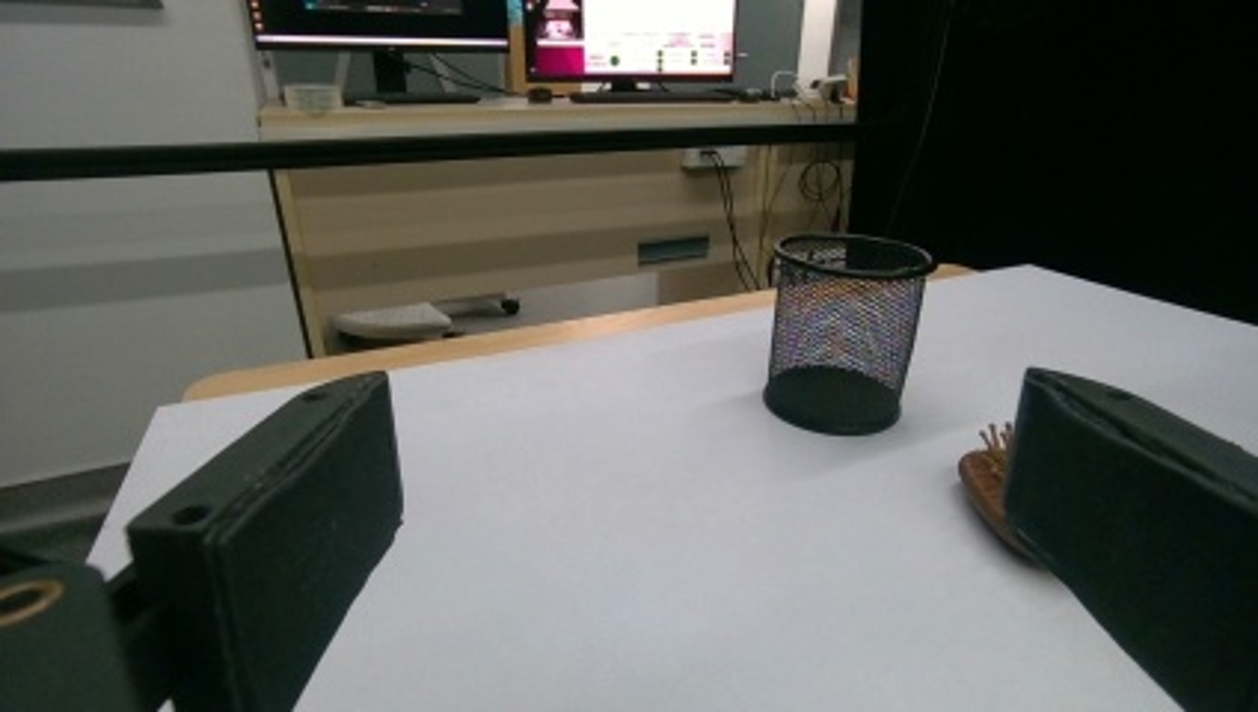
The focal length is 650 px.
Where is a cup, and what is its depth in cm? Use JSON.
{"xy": [850, 277], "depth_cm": 33.4}
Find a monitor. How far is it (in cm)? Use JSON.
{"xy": [621, 43], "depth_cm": 174.7}
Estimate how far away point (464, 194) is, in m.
1.439
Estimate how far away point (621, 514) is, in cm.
30.5
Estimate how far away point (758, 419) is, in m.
0.390
